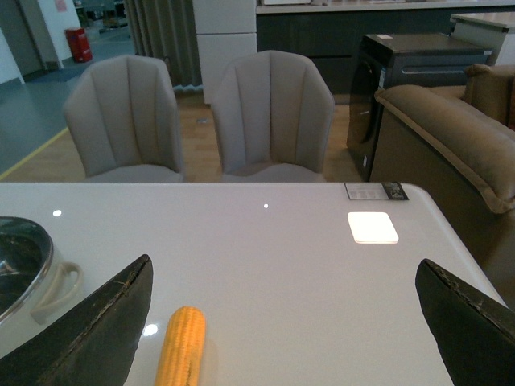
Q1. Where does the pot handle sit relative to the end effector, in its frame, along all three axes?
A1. 240 mm left; 211 mm down; 168 mm forward

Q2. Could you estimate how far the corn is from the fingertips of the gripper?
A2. ~333 mm

